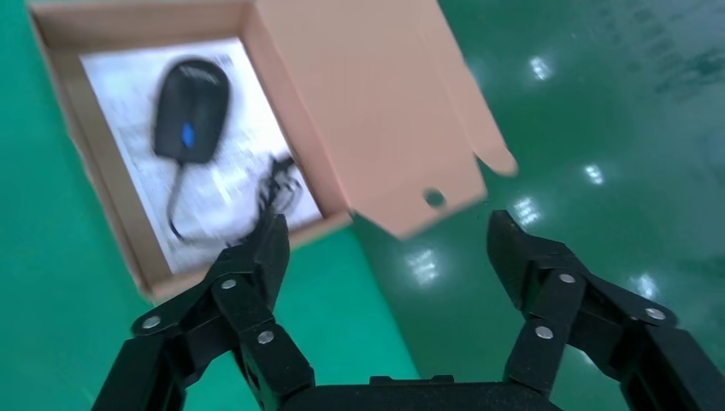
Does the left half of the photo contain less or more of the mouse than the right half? more
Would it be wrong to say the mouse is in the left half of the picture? no
